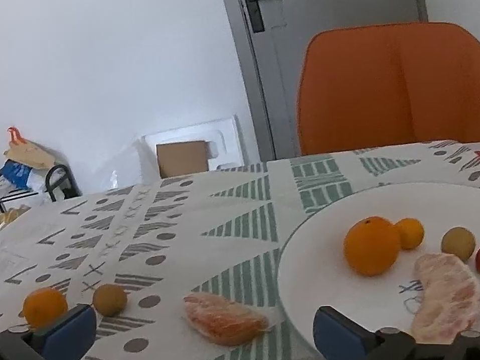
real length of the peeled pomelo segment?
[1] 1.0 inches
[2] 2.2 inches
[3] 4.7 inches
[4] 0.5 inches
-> [2]
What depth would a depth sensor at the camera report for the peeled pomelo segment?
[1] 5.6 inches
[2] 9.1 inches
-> [2]
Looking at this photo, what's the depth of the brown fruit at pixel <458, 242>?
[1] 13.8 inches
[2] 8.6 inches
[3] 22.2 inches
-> [2]
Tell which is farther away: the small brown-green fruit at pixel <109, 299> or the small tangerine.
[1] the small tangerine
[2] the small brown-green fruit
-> [2]
